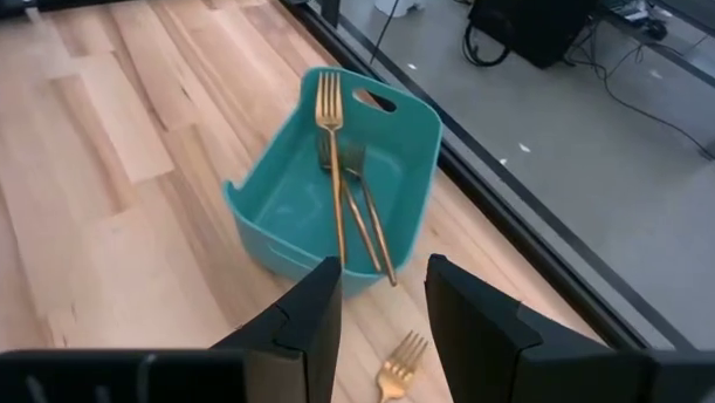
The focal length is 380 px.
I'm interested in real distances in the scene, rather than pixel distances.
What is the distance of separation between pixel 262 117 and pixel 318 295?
1.269 feet

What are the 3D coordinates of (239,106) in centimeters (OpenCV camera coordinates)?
(-13.7, -11.0, 43.7)

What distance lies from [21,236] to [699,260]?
7.240 ft

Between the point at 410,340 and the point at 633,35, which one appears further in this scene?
the point at 633,35

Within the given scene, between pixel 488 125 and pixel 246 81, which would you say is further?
pixel 488 125

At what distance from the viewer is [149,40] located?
474 millimetres

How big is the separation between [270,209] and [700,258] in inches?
80.33

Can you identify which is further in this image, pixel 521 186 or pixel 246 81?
pixel 521 186

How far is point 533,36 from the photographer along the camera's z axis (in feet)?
6.99

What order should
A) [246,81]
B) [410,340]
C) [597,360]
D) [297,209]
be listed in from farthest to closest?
[246,81] → [297,209] → [410,340] → [597,360]

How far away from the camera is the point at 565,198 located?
167.7 cm

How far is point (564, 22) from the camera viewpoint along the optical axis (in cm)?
201.1

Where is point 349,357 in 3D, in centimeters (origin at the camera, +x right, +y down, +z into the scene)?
(-0.7, 12.4, 29.9)

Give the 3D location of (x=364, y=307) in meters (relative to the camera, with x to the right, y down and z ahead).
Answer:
(0.006, 0.092, 0.327)

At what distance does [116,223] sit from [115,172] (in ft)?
0.19

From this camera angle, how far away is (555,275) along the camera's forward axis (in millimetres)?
373

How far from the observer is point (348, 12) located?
2234mm

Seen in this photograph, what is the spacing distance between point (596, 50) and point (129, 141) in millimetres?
2853

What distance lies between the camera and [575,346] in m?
0.06

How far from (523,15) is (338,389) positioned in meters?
2.34

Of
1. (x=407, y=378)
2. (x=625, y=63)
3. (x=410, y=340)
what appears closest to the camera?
(x=407, y=378)

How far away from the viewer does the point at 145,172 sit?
360 millimetres

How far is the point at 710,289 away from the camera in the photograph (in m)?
1.55
